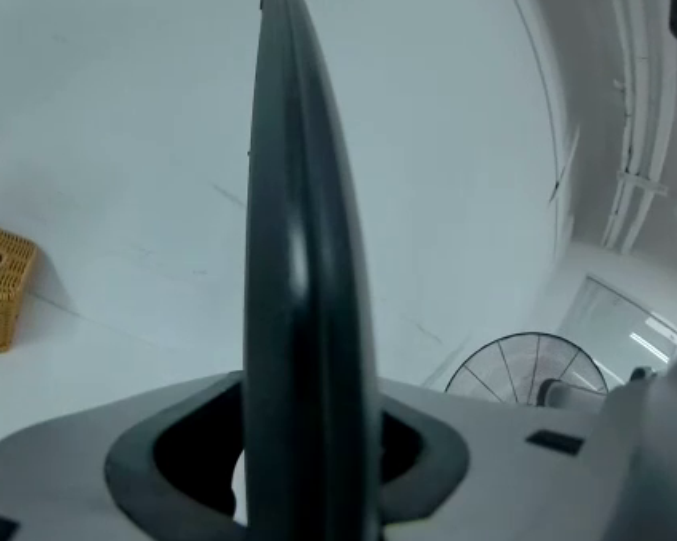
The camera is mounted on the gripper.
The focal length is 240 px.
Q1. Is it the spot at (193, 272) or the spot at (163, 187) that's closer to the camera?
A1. the spot at (163, 187)

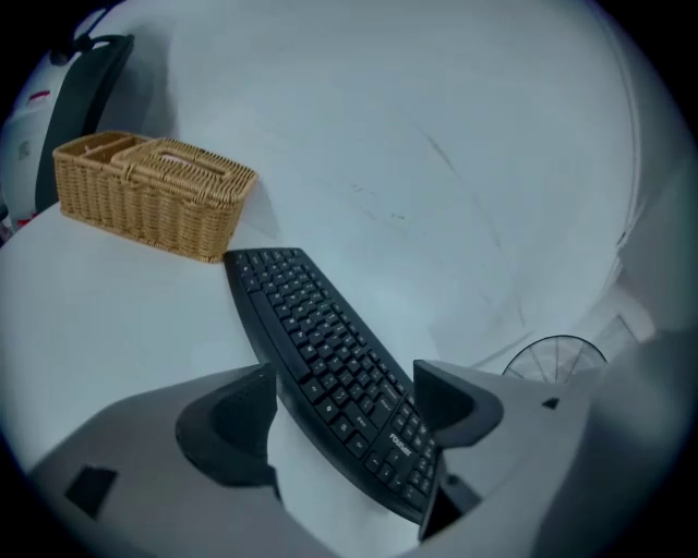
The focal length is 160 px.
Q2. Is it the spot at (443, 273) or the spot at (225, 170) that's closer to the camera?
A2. the spot at (225, 170)

